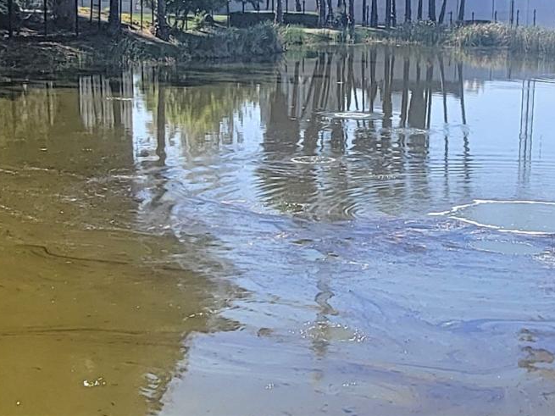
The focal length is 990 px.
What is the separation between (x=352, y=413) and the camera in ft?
12.9

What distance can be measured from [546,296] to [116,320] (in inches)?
91.6

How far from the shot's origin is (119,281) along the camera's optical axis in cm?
563

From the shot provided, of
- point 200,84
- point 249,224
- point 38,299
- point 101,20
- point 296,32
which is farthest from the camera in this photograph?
point 296,32

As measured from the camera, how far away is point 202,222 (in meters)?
7.03

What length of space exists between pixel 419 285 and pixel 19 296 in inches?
86.4

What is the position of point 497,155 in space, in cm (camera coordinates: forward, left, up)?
(1019, -229, 55)

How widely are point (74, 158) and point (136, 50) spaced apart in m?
16.2

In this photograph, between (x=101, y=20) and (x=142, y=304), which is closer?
(x=142, y=304)

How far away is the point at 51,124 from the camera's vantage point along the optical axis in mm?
12306

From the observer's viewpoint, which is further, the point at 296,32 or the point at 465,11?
the point at 465,11

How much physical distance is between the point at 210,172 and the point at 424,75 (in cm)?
1442

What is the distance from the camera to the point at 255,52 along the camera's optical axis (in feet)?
98.1

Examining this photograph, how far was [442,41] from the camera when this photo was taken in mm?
40266

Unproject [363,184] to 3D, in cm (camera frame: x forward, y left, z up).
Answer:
(852, -74, 21)

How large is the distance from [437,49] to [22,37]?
17.7m

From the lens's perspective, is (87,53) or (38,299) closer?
(38,299)

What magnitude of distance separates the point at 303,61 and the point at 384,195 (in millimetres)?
20297

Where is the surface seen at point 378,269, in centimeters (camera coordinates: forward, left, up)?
(588, -60, -37)

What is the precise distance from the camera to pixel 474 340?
4754 millimetres

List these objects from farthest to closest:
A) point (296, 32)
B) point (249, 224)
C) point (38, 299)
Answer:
point (296, 32) > point (249, 224) > point (38, 299)

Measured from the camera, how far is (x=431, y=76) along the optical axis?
22.3 metres

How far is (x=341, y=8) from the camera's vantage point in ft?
170
